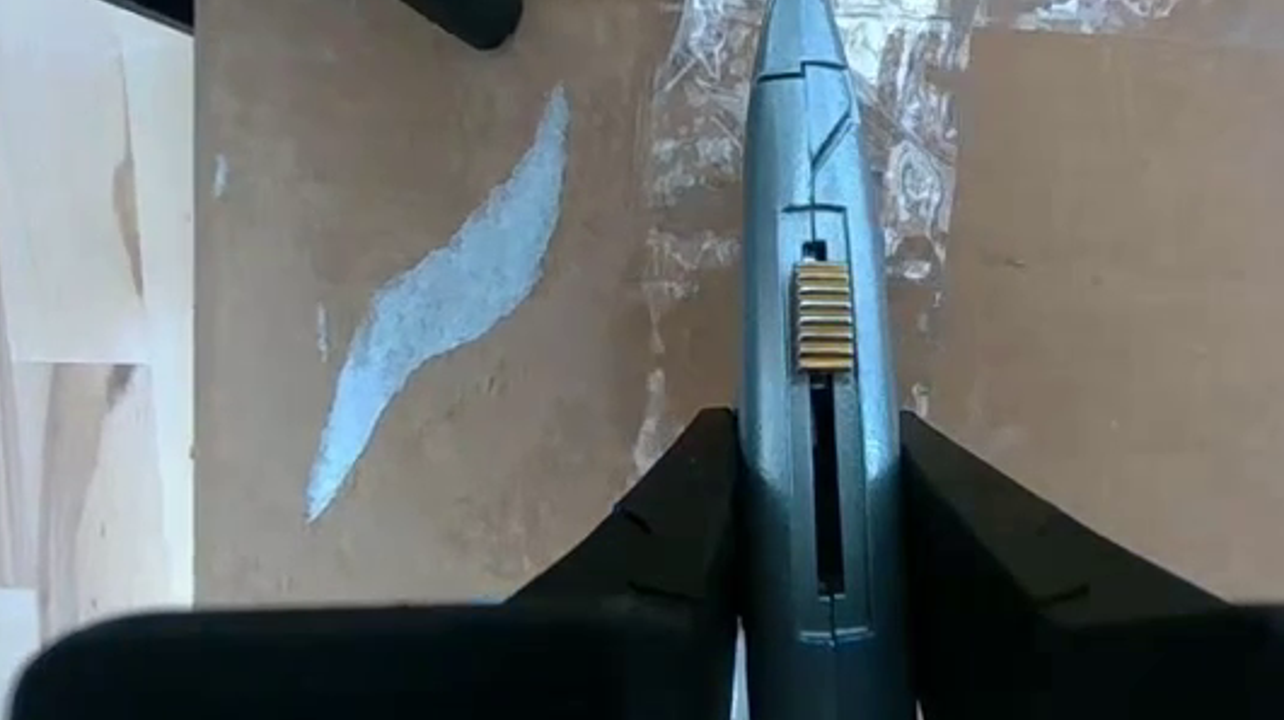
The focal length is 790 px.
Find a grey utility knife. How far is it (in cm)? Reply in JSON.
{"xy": [813, 339], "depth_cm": 8.3}
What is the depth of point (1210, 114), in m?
0.131
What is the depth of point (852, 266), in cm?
8.7
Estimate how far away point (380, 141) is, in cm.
13.7
